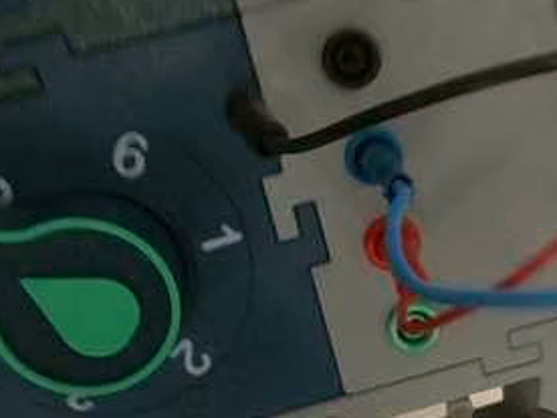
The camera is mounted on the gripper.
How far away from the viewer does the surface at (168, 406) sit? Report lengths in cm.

21.9 centimeters

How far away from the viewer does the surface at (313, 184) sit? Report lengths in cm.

20.5 centimeters

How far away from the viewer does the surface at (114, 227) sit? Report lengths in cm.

18.4 centimeters

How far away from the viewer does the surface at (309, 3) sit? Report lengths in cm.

19.4 centimeters

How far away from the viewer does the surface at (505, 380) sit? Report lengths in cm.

22.2 centimeters

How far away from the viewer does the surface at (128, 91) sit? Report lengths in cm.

19.8 centimeters

